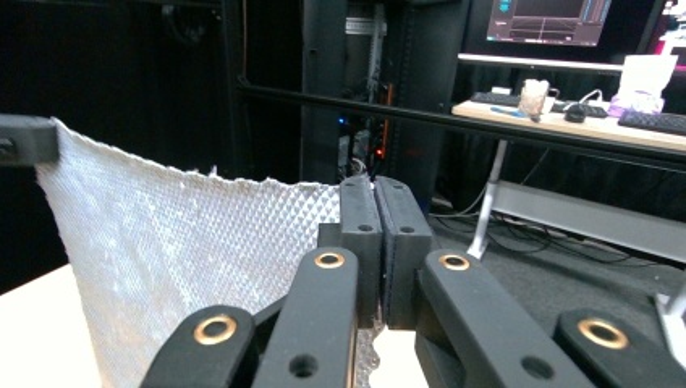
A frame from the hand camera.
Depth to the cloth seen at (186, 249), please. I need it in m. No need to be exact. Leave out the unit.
0.17
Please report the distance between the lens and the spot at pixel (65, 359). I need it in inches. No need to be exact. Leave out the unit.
15
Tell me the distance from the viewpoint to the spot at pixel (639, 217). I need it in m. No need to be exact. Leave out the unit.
1.30
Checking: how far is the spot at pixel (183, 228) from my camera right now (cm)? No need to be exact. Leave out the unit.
17
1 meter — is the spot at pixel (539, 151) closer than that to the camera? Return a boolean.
false
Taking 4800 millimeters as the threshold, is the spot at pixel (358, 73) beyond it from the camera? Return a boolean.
false
